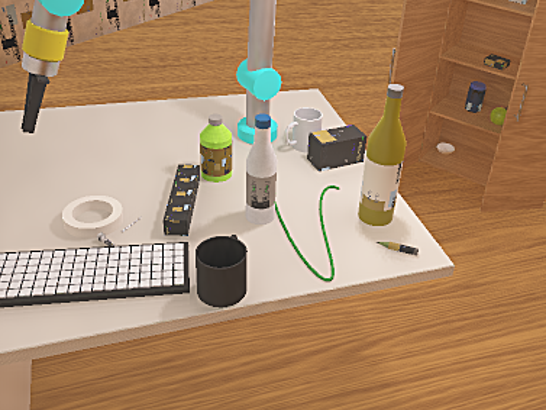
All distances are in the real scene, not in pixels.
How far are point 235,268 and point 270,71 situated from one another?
57.9 centimetres

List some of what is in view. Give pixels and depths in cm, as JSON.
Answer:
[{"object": "keyboard", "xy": [77, 275], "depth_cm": 110.0}, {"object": "bottle", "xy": [383, 164], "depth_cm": 118.0}]

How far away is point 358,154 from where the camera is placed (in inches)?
57.33

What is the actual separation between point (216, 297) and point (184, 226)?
20.8 centimetres

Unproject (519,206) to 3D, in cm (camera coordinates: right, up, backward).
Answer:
(107.5, -0.7, -256.9)

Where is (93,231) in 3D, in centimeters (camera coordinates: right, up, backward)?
(-33.8, -4.9, -120.2)

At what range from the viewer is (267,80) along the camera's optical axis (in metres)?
1.434

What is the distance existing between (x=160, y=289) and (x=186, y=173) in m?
0.334

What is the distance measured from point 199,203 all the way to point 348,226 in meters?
0.320

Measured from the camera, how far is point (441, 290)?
215.7cm

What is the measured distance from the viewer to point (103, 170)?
1.406 meters

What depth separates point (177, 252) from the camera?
115.6cm

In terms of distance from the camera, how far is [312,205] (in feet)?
4.342

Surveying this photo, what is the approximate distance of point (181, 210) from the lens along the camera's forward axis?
1.227 m

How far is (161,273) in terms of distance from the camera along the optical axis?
3.648 feet
